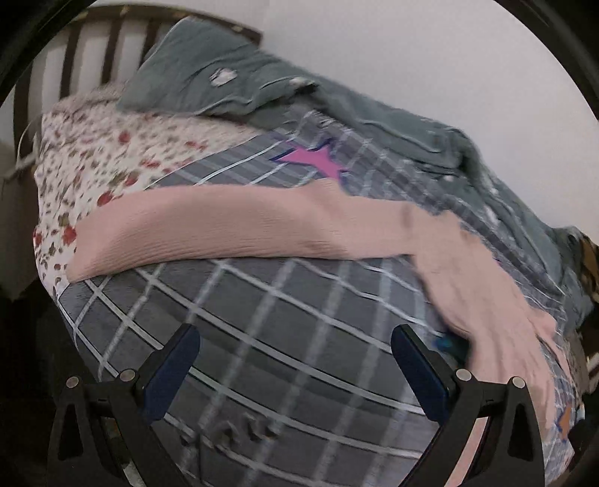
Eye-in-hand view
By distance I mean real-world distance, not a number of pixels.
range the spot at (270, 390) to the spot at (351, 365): 6.0 cm
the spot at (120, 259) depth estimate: 14.7 cm
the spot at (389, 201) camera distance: 34.6 cm
